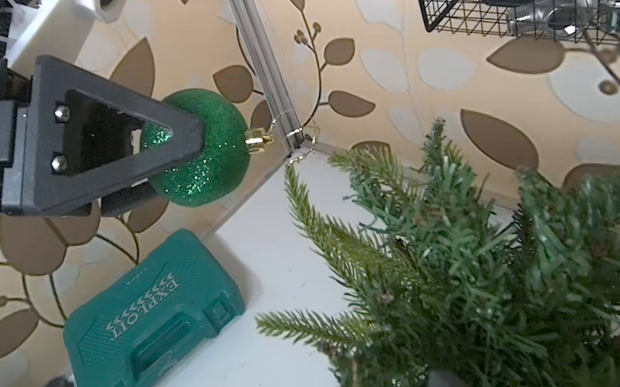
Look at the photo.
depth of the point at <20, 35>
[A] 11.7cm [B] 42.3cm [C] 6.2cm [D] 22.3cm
D
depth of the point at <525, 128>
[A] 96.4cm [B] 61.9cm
B
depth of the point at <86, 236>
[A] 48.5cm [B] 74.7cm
B
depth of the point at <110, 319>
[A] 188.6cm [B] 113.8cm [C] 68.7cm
C
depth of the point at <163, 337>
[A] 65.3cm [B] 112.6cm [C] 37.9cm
A
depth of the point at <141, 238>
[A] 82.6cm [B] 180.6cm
A
